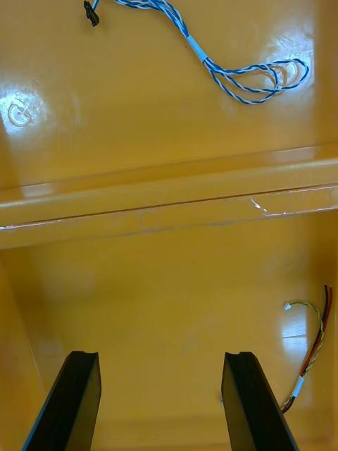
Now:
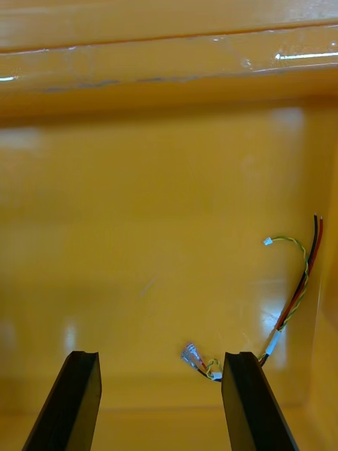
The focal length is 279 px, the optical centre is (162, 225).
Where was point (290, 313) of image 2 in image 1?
[311, 363]
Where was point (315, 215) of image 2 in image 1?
[325, 285]
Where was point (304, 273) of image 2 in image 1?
[320, 329]
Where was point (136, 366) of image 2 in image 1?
[182, 409]
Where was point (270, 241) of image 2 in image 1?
[289, 306]
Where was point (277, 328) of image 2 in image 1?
[300, 375]
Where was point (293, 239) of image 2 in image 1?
[308, 304]
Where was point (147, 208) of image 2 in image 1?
[189, 286]
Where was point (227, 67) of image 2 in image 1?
[252, 216]
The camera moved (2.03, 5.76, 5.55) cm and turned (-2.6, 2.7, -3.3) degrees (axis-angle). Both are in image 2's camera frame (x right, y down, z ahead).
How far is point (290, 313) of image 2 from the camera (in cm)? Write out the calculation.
In image 1: (311, 363)
Lens distortion: small
With the camera's turn undone = (311, 363) rotated by (2.6, -2.7, 3.3) degrees = (284, 352)
Disparity in y = 352 - 313 = 39 px
Pixels from centre = 352 - 225 = 127 px
Depth = (focal length * move down - pixels from centre * move ahead) / disparity = (279 * 5.76 - 127 * 5.55) / 39 = (1607.04 - 704.85) / 39 = 902.19 / 39 = 23.1 cm
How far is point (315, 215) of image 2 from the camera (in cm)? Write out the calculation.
In image 1: (325, 285)
Lens distortion: small
With the camera's turn undone = (325, 285) rotated by (2.6, -2.7, 3.3) degrees = (303, 279)
Disparity in y = 279 - 215 = 64 px
Pixels from centre = 279 - 225 = 54 px
Depth = (focal length * move down - pixels from centre * move ahead) / disparity = (279 * 5.76 - 54 * 5.55) / 64 = (1607.04 - 299.7) / 64 = 1307.34 / 64 = 20.4 cm
